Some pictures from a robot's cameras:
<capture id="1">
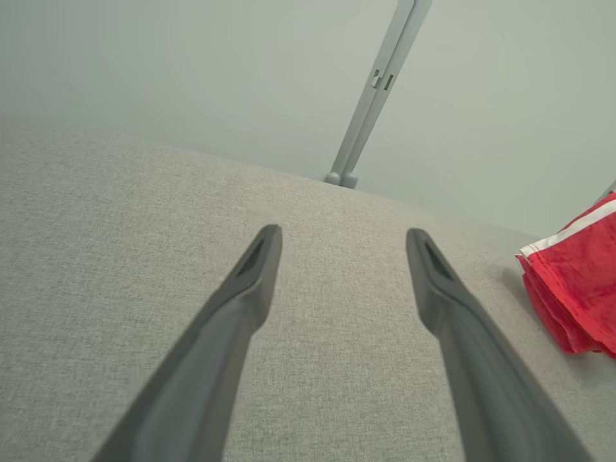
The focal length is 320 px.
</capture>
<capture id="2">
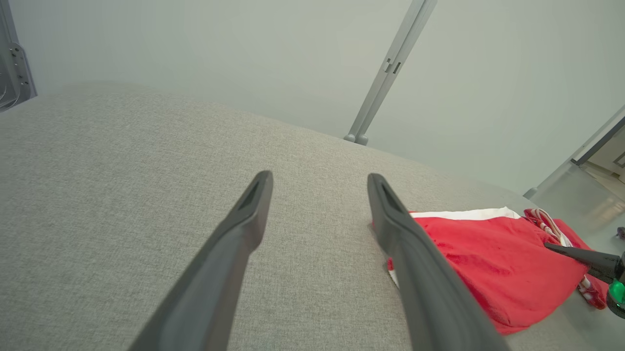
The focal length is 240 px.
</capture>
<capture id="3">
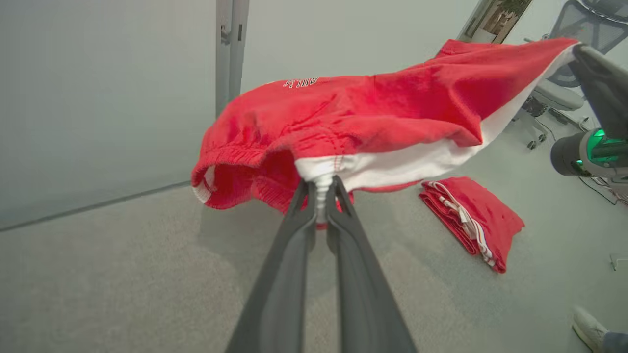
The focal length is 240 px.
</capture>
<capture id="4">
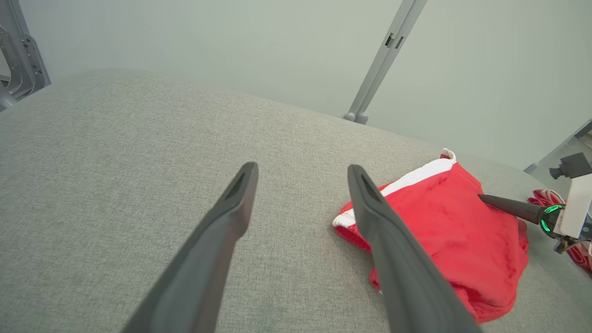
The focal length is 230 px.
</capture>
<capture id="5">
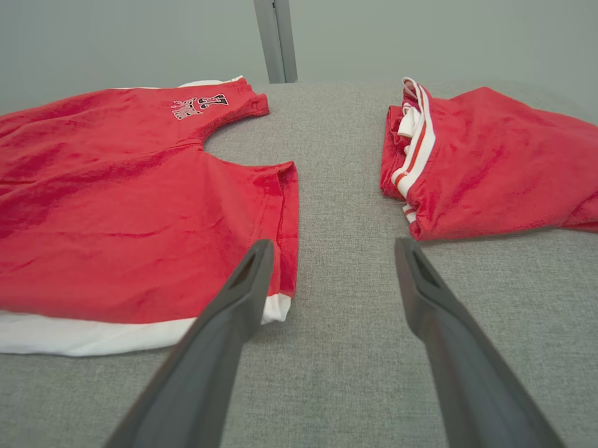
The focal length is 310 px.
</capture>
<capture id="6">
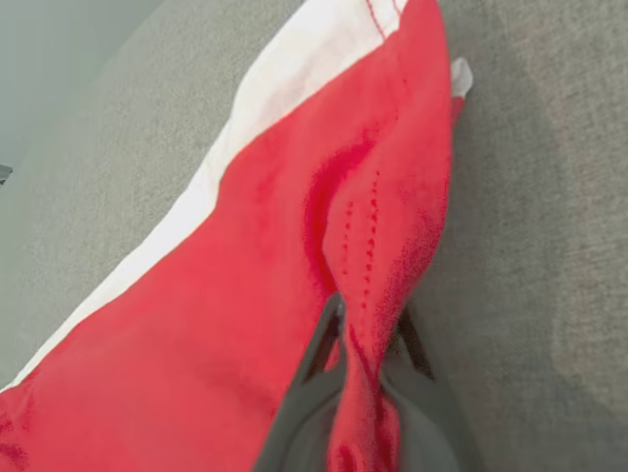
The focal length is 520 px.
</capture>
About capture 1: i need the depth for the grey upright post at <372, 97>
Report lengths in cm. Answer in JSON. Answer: {"result_cm": 66.8}
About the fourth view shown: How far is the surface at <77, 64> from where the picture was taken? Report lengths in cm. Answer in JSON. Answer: {"result_cm": 61.3}
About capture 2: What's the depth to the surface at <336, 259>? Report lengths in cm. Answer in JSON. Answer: {"result_cm": 24.0}
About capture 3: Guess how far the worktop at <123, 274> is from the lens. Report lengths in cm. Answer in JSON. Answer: {"result_cm": 23.2}
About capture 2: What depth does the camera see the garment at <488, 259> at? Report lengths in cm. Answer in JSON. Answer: {"result_cm": 27.2}
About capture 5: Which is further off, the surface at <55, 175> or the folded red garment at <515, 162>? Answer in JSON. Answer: {"result": "surface at <55, 175>"}
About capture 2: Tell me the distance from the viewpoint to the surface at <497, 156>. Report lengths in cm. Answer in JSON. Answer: {"result_cm": 91.1}
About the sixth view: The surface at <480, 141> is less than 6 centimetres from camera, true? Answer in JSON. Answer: {"result": false}
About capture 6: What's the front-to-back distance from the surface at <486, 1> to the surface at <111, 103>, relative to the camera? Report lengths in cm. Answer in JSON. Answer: {"result_cm": 15.8}
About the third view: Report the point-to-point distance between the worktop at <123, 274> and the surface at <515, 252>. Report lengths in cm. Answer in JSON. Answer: {"result_cm": 60.0}
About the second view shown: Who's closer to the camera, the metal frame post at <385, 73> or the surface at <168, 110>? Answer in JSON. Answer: {"result": "surface at <168, 110>"}
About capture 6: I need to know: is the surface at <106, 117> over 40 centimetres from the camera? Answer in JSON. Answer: {"result": false}
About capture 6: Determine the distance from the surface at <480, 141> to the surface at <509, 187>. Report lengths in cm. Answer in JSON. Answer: {"result_cm": 1.4}
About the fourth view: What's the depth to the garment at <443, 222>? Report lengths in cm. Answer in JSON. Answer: {"result_cm": 28.1}
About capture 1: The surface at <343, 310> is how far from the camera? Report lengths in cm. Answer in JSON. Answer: {"result_cm": 26.7}
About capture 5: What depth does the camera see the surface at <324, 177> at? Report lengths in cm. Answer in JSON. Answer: {"result_cm": 25.1}
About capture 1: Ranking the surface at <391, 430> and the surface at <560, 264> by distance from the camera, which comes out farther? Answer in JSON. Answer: {"result": "surface at <560, 264>"}
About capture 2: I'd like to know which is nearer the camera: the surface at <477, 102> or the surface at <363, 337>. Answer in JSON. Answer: {"result": "surface at <363, 337>"}
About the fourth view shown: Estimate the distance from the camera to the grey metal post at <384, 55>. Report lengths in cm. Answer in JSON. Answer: {"result_cm": 64.0}
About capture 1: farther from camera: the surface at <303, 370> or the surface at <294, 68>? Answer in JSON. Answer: {"result": "surface at <294, 68>"}
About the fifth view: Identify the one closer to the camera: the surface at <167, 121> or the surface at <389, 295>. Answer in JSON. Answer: {"result": "surface at <389, 295>"}
